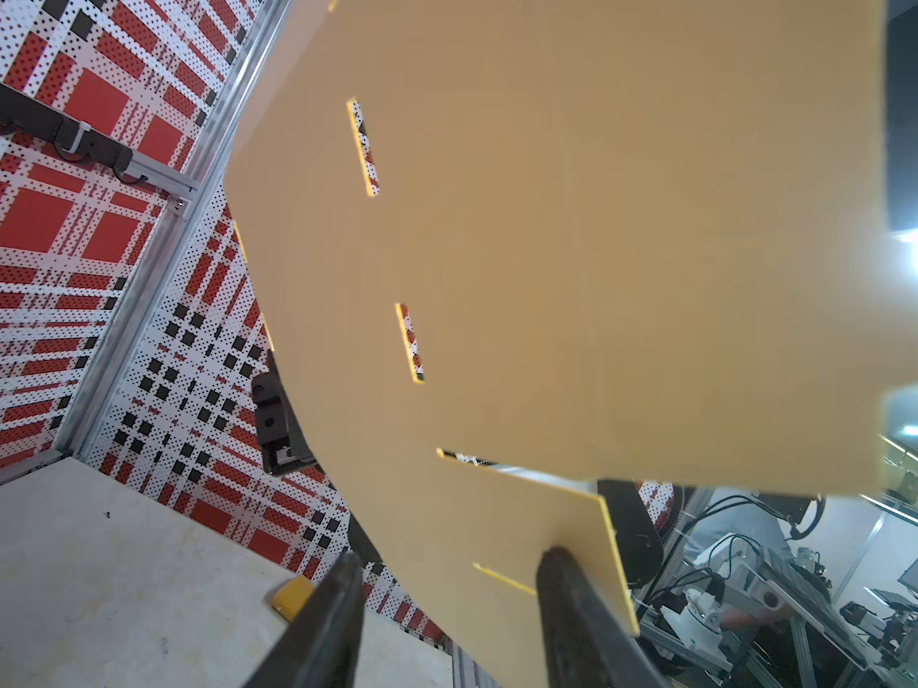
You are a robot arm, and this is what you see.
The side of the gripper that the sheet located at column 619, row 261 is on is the right.
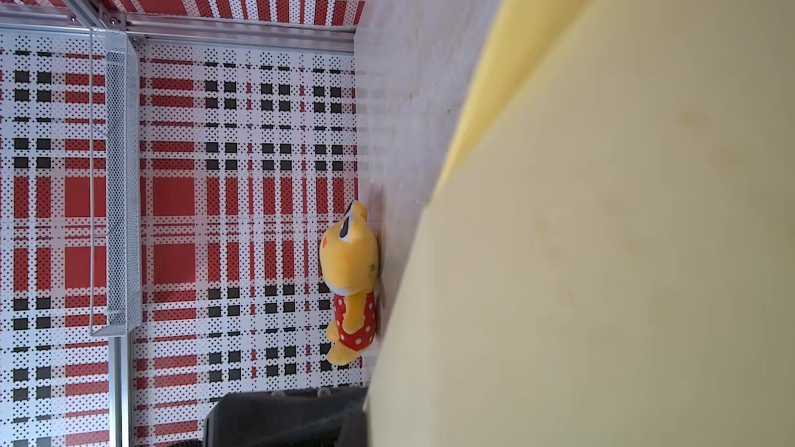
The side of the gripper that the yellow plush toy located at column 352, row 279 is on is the left.
